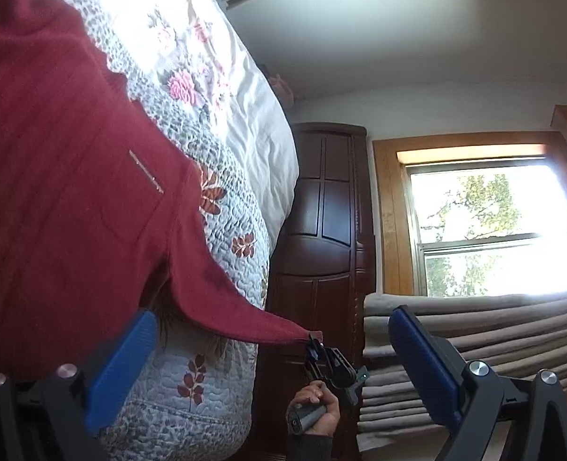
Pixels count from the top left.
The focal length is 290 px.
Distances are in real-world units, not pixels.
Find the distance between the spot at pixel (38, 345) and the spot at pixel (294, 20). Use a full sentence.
Taking depth into account, the spot at pixel (38, 345) and the spot at pixel (294, 20) are 1898 mm apart.
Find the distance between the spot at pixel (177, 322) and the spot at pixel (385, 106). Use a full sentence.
Taking depth into account, the spot at pixel (177, 322) and the spot at pixel (385, 106) are 1792 mm apart.
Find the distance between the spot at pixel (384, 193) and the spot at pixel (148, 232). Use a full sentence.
Taking depth into account, the spot at pixel (384, 193) and the spot at pixel (148, 232) are 1235 mm apart.
